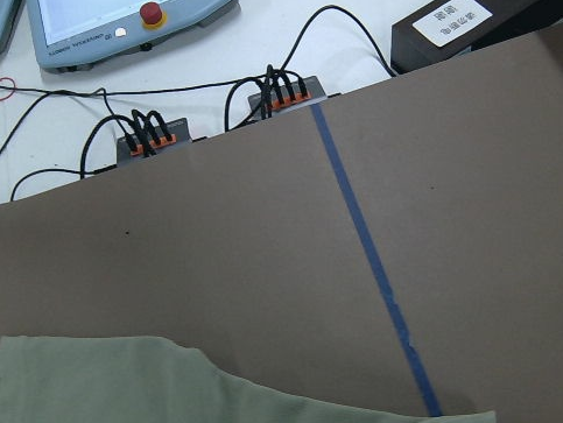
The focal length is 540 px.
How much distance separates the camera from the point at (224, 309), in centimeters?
Around 47.6 cm.
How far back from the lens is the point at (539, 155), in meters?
Looks like 0.497 m.
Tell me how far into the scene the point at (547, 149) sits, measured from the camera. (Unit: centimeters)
The point at (547, 149) sits about 49.9 cm away.
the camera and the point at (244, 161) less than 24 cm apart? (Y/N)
N
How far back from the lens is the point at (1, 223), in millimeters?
Roughly 555 mm from the viewpoint.
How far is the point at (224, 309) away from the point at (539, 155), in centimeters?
32.3 cm
